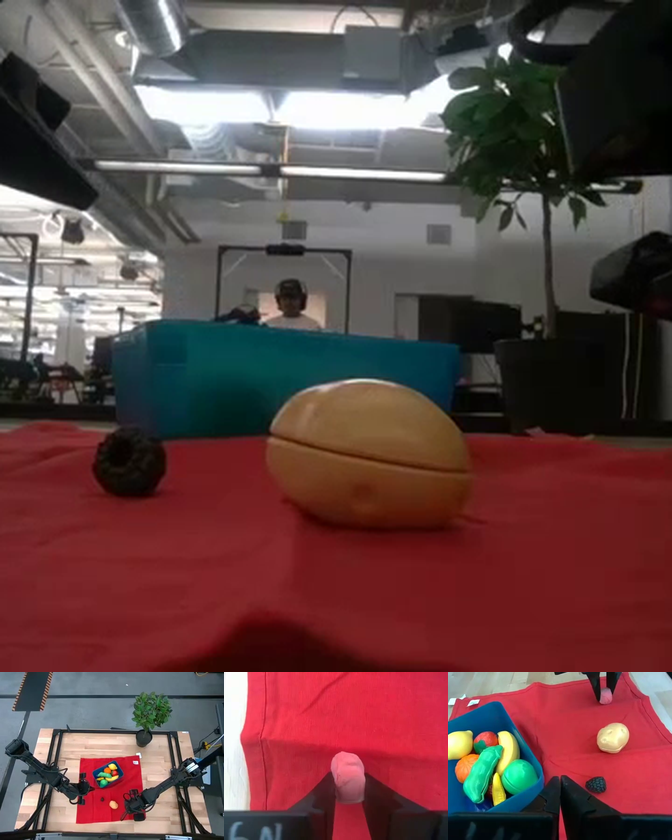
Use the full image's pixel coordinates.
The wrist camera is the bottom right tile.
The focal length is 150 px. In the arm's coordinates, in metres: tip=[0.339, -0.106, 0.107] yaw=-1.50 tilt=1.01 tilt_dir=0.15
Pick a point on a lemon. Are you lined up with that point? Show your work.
Lemon: at (457, 745)
Going straight down, the gripper lands at: (561, 824)
Offset right in the image ≈ -0.155 m
Offset up in the image ≈ 0.109 m
Image right, in the arm's axes = (cos(yaw), sin(yaw)) = (cos(-1.50), sin(-1.50)) = (0.071, -0.997)
Image up, in the arm's axes = (-sin(yaw), cos(yaw)) = (0.997, 0.071)
Move = offset right · image right + offset up · image up = -0.155 · (0.071, -0.997) + 0.109 · (0.997, 0.071) = (0.098, 0.162) m
New position = tip + move = (0.339, -0.106) + (0.098, 0.162) = (0.437, 0.056) m
Length of the move = √(0.098² + 0.162²) = 0.189 m
Lined up (within 0.02 m)? 0.189 ≥ 0.02, so no
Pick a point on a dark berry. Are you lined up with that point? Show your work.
Dark berry: at (596, 784)
Going straight down, the gripper lands at: (561, 824)
Offset right in the image ≈ 0.052 m
Offset up in the image ≈ 0.046 m
Image right, in the arm's axes = (cos(yaw), sin(yaw)) = (cos(-1.50), sin(-1.50)) = (0.071, -0.997)
Image up, in the arm's axes = (-sin(yaw), cos(yaw)) = (0.997, 0.071)
Move = offset right · image right + offset up · image up = 0.052 · (0.071, -0.997) + 0.046 · (0.997, 0.071) = (0.050, -0.049) m
New position = tip + move = (0.339, -0.106) + (0.050, -0.049) = (0.389, -0.155) m
Length of the move = √(0.050² + (-0.049)²) = 0.070 m
Lined up (within 0.02 m)? 0.070 ≥ 0.02, so no
